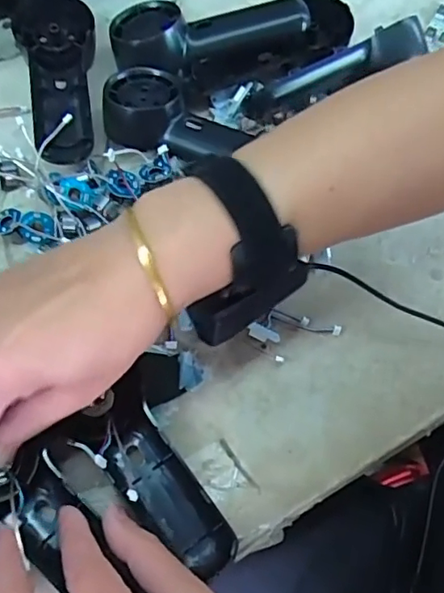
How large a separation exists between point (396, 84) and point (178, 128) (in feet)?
0.567

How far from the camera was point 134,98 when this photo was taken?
425 mm

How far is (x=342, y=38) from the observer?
19.00 inches

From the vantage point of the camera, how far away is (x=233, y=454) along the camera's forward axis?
350 mm

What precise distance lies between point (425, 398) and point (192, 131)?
24.6 cm

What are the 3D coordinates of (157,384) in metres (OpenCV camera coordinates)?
(-0.042, 0.058, 0.362)

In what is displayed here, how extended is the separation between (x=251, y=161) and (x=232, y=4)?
0.296 m

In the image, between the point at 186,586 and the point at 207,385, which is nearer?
the point at 186,586

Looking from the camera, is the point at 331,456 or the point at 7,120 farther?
the point at 7,120

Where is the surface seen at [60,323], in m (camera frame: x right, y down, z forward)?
(-0.071, 0.012, 0.246)

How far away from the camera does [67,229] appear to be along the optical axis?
1.276 ft

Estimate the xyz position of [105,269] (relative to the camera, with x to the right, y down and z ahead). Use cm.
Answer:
(-5.3, -1.2, 25.7)

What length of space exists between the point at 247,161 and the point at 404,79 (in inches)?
3.59

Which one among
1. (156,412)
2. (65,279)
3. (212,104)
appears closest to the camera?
(65,279)

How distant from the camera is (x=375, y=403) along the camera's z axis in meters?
0.373

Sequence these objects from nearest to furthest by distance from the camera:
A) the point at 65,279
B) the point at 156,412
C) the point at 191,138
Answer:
the point at 65,279, the point at 156,412, the point at 191,138

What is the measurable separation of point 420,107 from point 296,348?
0.545 ft

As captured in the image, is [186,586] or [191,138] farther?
[191,138]

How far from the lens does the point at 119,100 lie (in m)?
0.419

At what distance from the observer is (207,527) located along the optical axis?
314mm

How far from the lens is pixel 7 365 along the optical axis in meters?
0.237

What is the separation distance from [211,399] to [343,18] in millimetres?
329

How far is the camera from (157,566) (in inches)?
10.77
